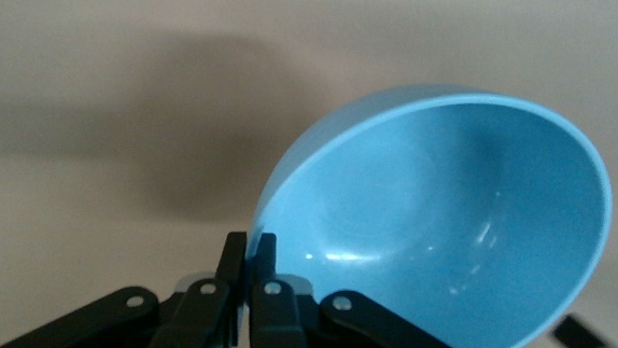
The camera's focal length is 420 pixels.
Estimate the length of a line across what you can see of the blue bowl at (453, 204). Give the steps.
Real size: about 12.4 cm
Edges: (290, 148), (593, 266)
Size in pixels = sqrt((593 - 290)^2 + (266 - 148)^2) = 325 px
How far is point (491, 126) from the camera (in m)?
0.17
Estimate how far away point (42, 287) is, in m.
0.30
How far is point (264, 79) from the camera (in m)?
0.27
